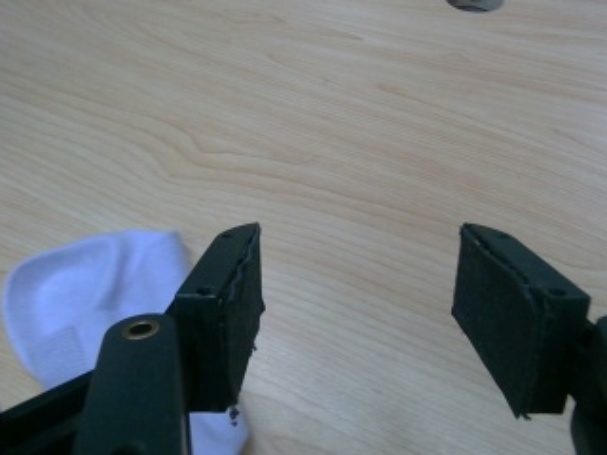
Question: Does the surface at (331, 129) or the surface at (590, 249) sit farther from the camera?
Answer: surface at (331, 129)

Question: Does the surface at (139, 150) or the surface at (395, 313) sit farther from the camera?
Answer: surface at (139, 150)

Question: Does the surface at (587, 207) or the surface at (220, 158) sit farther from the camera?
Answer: surface at (220, 158)

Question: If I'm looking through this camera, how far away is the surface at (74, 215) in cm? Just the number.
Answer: 22.7

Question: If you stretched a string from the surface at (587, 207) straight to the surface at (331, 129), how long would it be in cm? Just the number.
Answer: 14.8

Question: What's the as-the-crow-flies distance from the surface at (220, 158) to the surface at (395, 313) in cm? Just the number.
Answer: 13.7

